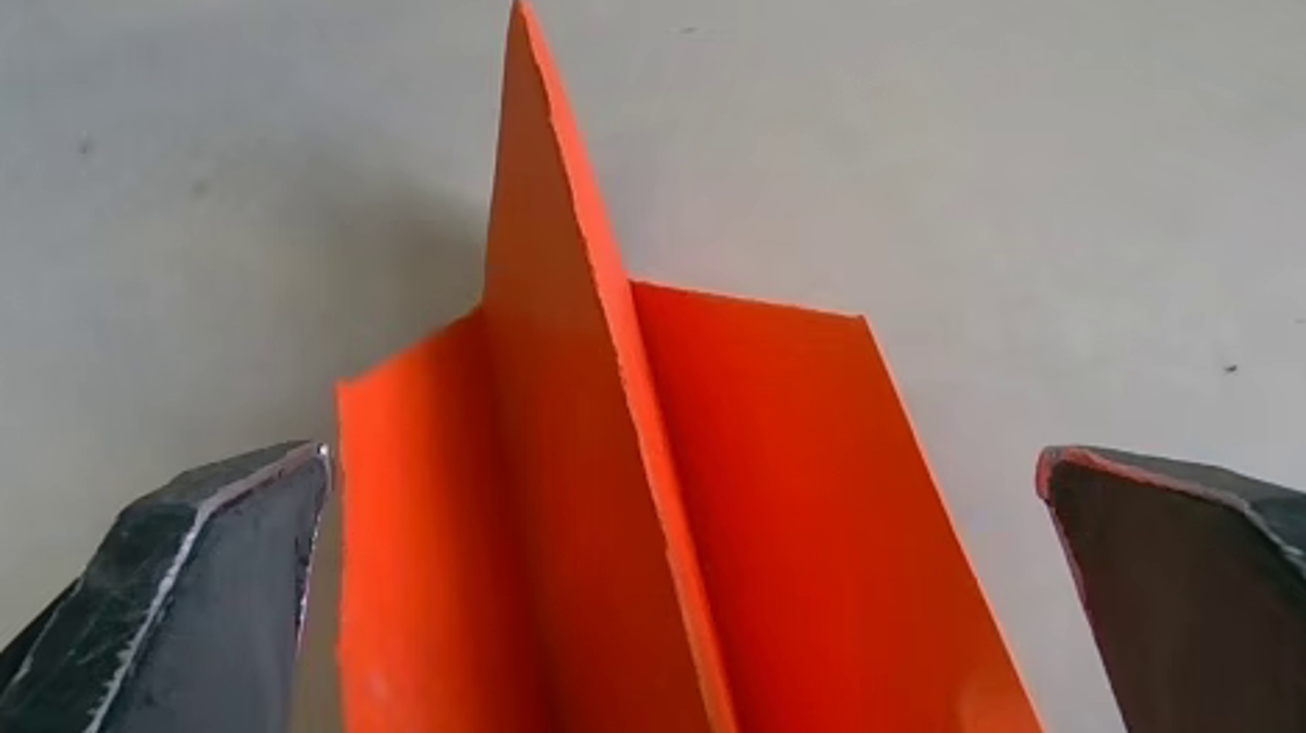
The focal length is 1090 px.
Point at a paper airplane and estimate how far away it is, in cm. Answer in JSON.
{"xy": [686, 700], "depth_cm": 10.2}
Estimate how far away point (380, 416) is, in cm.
14.6
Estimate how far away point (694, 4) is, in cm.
24.4
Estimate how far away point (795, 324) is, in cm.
13.9
